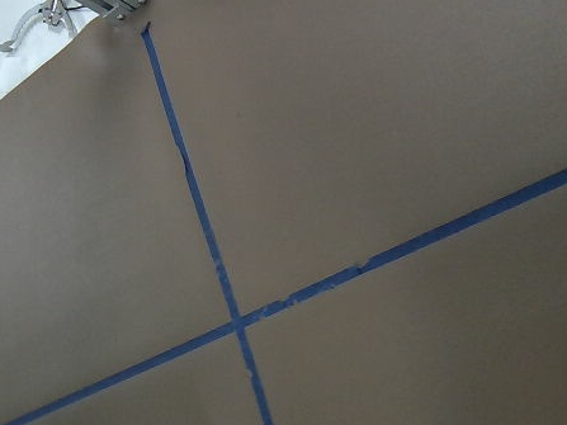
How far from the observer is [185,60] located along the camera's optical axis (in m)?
0.61

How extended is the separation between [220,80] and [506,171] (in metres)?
0.29

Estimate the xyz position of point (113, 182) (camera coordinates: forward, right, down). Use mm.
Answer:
(642, -189, -34)

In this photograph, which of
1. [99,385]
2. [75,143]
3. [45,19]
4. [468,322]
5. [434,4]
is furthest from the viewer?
[45,19]

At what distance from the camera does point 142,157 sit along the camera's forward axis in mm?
625

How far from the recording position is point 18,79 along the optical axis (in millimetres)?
907

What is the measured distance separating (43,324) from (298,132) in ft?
1.23

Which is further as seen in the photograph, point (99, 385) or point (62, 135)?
point (62, 135)

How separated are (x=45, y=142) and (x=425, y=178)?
0.47 m

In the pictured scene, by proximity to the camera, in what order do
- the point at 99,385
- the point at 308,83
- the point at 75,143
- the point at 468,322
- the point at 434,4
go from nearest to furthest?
the point at 468,322
the point at 434,4
the point at 308,83
the point at 99,385
the point at 75,143

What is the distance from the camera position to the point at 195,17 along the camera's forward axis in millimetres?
613

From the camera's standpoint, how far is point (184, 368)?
22.25 inches

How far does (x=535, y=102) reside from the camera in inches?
17.42

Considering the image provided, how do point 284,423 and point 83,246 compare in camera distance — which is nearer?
point 284,423

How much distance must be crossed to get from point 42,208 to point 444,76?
1.585 feet

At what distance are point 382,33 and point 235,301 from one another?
0.27 metres

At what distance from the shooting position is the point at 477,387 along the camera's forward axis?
1.440 ft

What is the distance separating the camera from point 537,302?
427 millimetres

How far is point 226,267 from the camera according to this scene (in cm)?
55.6

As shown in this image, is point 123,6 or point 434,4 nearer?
point 434,4

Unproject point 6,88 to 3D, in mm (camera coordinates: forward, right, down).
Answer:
(919, -445, -200)

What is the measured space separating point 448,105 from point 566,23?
10.1 centimetres

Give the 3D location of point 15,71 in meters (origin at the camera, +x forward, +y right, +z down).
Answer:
(0.914, -0.429, -0.226)
